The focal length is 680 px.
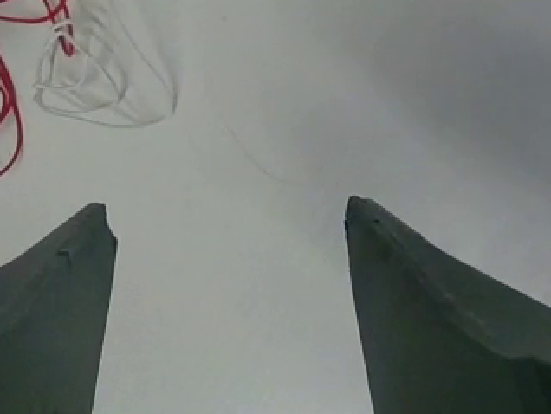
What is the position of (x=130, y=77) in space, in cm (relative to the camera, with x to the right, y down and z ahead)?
(-5.7, -5.1, 25.9)

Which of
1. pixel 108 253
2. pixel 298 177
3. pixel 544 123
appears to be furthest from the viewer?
pixel 298 177

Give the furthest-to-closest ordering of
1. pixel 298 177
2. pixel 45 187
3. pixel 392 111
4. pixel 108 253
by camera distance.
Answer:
pixel 45 187, pixel 298 177, pixel 392 111, pixel 108 253

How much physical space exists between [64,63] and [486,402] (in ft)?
0.80

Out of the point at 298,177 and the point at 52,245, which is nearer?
the point at 52,245

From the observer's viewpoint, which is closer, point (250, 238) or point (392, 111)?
point (392, 111)

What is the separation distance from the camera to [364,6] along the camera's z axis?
0.20m

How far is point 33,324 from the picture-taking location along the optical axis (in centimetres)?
9.0

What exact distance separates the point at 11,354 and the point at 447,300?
0.184 ft

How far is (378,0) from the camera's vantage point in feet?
0.67

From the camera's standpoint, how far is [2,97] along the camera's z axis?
0.30 m

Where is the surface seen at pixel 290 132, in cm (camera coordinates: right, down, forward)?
(0.5, -2.5, 22.8)

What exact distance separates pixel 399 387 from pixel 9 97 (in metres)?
0.24

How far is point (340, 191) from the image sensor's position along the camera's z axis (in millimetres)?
224

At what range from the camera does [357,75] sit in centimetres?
21.2

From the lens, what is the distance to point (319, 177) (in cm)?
22.6

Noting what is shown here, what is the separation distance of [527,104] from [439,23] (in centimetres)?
3.4

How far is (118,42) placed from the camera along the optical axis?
0.26 meters

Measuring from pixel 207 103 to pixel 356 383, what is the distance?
0.360 feet

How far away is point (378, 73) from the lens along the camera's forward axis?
20.8 centimetres

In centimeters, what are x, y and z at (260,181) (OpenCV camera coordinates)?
(-0.5, -0.9, 23.8)

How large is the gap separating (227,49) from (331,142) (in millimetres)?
51

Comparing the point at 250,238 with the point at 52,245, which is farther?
the point at 250,238
